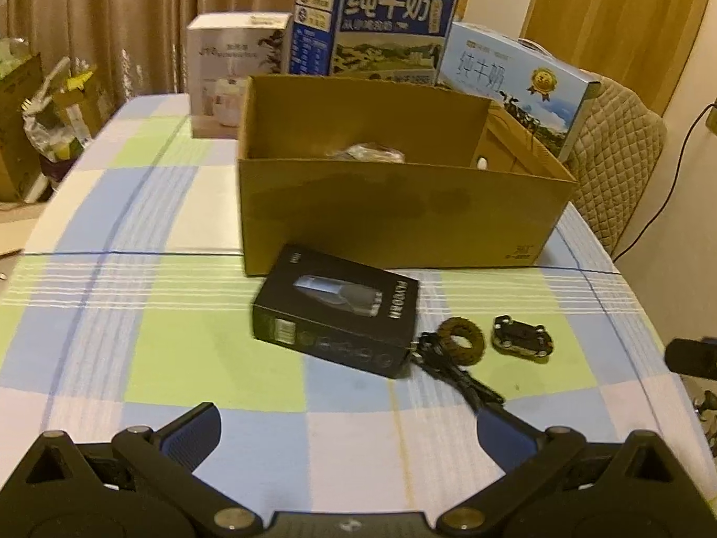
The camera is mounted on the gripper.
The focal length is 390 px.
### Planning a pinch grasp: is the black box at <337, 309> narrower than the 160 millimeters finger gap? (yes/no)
yes

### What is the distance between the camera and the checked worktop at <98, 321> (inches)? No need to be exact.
12 inches

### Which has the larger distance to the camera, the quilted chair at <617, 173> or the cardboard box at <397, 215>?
the quilted chair

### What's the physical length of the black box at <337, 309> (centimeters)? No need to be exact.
13 centimeters

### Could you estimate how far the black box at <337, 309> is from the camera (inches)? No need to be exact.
12 inches

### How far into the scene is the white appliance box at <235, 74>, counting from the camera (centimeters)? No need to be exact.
45 centimeters

